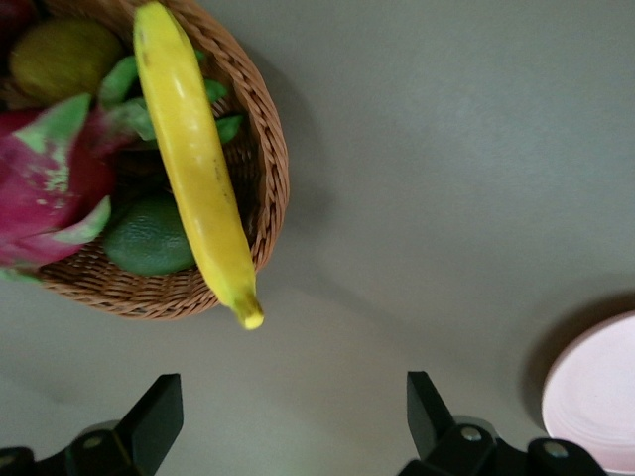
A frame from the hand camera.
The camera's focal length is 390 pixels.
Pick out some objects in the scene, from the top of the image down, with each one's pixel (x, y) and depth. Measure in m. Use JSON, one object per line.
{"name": "yellow banana", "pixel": [172, 80], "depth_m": 0.217}
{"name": "brown wicker basket", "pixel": [257, 159], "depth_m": 0.300}
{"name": "pink dragon fruit", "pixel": [58, 172], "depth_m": 0.232}
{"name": "pink plate", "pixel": [588, 395], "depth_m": 0.378}

